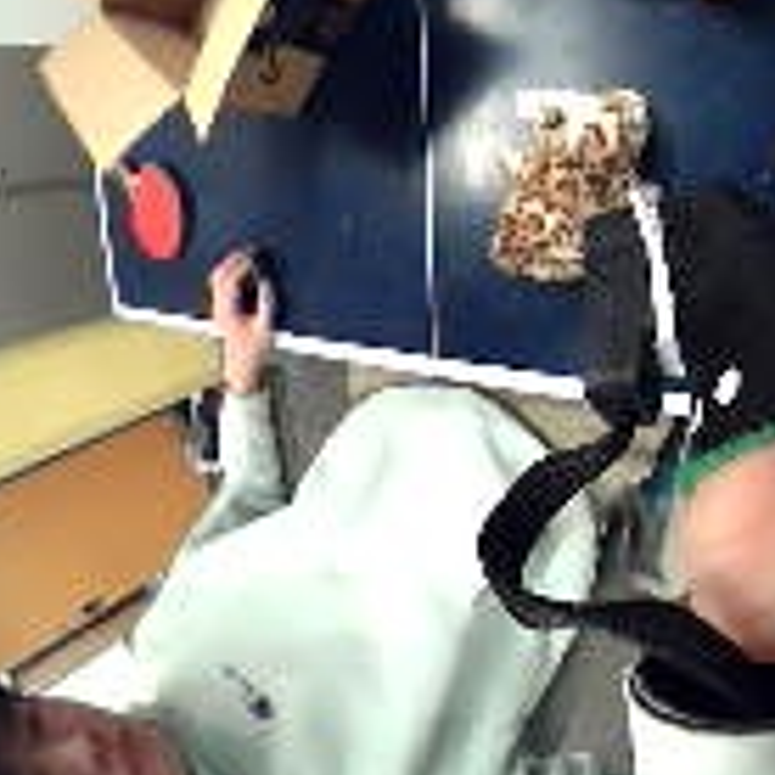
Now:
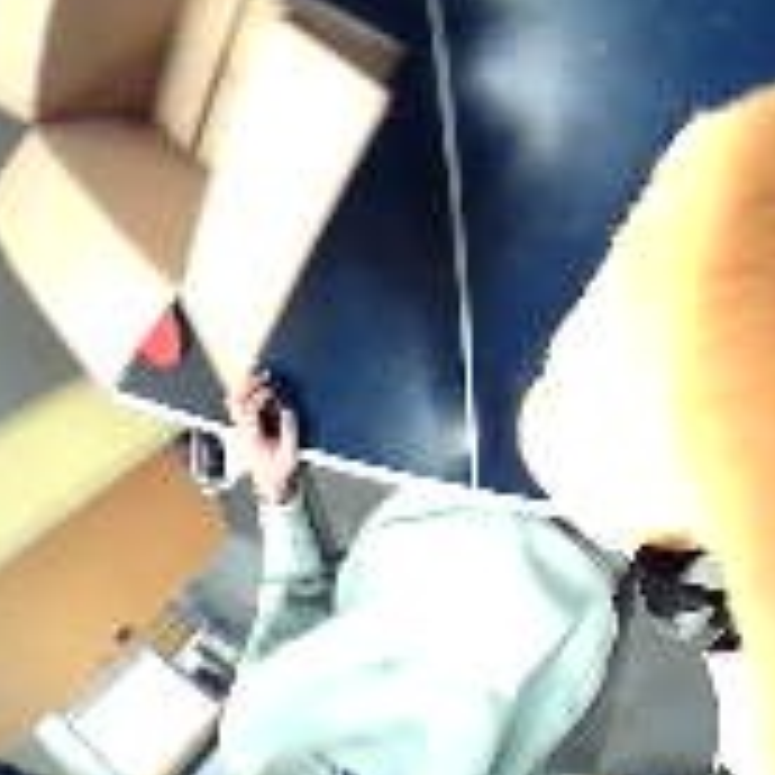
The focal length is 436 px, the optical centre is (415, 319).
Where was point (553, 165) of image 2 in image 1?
[504, 28]
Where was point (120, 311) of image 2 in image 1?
[135, 112]
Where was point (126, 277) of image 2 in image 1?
[146, 89]
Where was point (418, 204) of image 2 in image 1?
[396, 72]
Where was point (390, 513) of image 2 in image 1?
[355, 415]
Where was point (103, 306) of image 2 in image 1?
[122, 111]
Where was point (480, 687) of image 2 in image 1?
[416, 576]
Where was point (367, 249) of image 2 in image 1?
[352, 116]
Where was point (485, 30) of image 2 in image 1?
out of view
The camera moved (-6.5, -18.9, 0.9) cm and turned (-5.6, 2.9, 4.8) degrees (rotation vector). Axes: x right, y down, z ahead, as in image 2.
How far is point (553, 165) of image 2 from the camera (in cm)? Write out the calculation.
In image 1: (504, 28)
Lens distortion: too large to triangulate
Depth ~ 31.6 cm
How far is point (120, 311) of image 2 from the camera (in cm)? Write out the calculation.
In image 1: (135, 112)
Lens distortion: too large to triangulate
Depth ~ 28.4 cm
